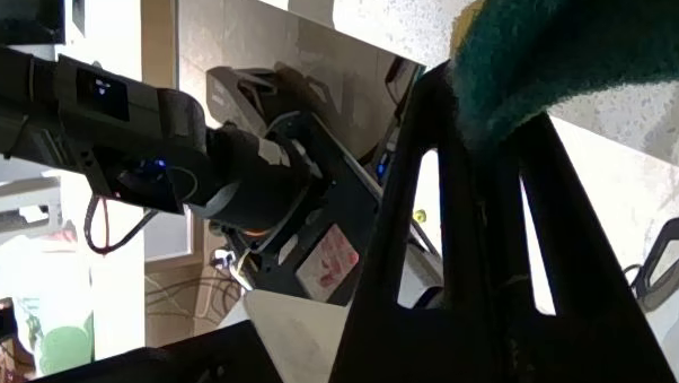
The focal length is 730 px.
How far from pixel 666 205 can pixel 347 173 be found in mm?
869

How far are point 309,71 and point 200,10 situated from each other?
105.4 cm

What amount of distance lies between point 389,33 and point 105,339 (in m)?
1.246

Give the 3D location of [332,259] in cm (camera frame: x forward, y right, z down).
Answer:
(64.8, -0.6, 5.7)

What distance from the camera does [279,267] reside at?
688 millimetres

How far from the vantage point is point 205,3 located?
124.93 inches

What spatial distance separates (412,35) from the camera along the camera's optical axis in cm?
50.2

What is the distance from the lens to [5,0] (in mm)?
1331

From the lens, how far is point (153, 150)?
0.566 m

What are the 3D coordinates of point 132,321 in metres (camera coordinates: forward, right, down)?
(1.434, -0.388, 0.240)

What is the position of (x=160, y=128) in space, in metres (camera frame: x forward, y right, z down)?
(0.570, -0.137, -0.050)

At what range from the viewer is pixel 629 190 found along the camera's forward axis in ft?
4.465

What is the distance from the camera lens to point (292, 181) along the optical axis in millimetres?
660

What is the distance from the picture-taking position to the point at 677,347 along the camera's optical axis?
1.051 meters

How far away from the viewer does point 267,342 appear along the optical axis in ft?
1.084

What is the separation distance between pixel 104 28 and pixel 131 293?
0.489 metres

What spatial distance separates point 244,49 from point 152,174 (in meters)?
2.358
